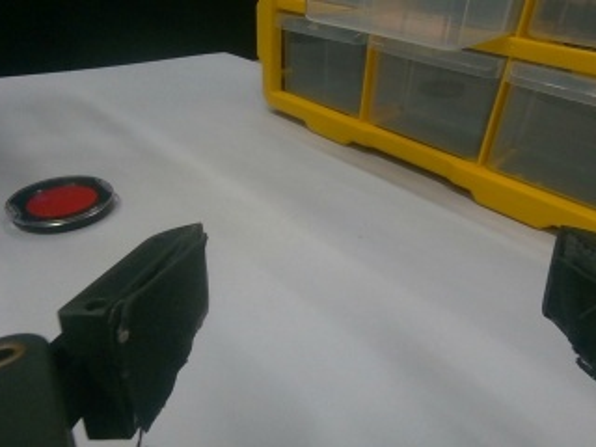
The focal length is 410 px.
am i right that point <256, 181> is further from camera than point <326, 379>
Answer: Yes.
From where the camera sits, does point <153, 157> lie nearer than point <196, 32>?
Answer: Yes.
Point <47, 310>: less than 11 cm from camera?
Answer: No.
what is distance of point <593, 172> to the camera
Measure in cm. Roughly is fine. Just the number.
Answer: 25
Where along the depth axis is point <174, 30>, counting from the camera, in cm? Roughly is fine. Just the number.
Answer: 65
